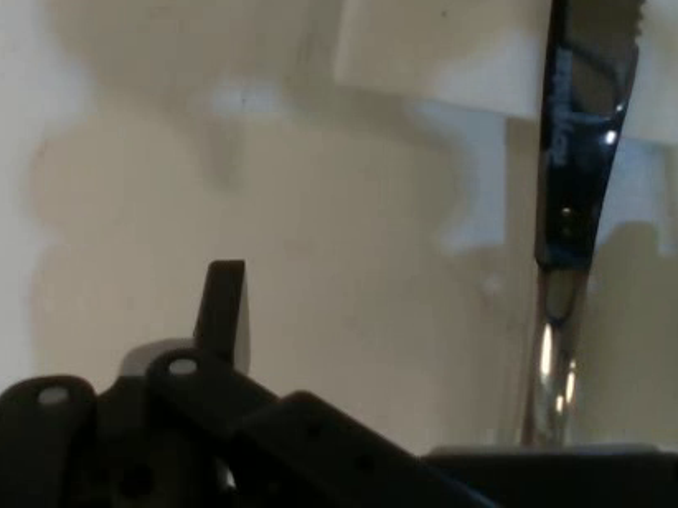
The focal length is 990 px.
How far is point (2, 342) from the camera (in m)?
0.251
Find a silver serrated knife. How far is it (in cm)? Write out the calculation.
Position in the image: (597, 47)
Edges: (544, 76), (632, 87)
Size in pixels = sqrt((632 - 544)**2 + (87 - 76)**2) = 89 px
Real size ~ 1.7 cm
Depth = focal length * real size / size in pixels = 990 * 1.7 / 89 = 18.9 cm
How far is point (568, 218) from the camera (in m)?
0.211
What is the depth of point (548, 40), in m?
0.210
